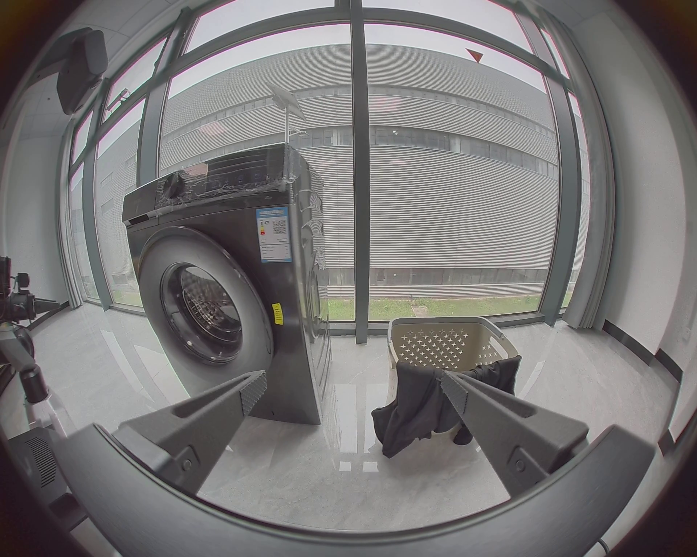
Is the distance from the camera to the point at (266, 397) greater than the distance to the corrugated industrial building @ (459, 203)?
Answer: No.
